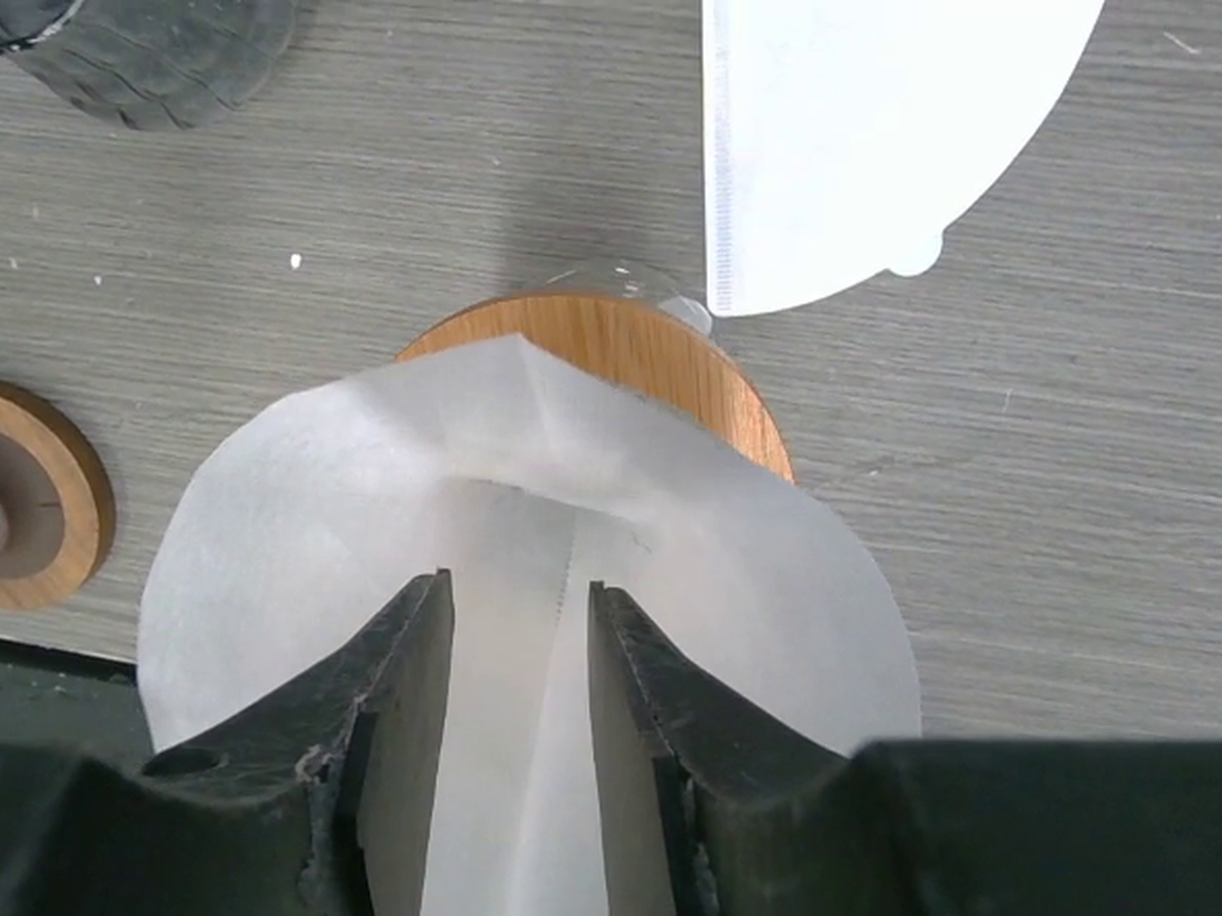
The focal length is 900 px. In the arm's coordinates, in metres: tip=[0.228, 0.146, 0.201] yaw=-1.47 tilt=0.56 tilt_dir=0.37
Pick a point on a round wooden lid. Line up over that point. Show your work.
Round wooden lid: pixel (608, 336)
Going straight down, the gripper lands at: (610, 372)
Error right in the picture: about 0.011 m
Error up in the picture: about 0.037 m
Picture right, in the arm's axes = (cos(yaw), sin(yaw)) = (cos(-1.47), sin(-1.47)) = (0.101, -0.995)
Picture up, in the arm's axes = (-sin(yaw), cos(yaw)) = (0.995, 0.101)
Move = error right * picture right + error up * picture up = 0.011 * (0.101, -0.995) + 0.037 * (0.995, 0.101) = (0.038, -0.007) m
Target = tip + move = (0.228, 0.146) + (0.038, -0.007) = (0.266, 0.139) m
Length of the move = sqrt(0.038^2 + (-0.007)^2) = 0.039 m
Lined up to begin with (within 0.02 m)? 0.039 >= 0.02, so no
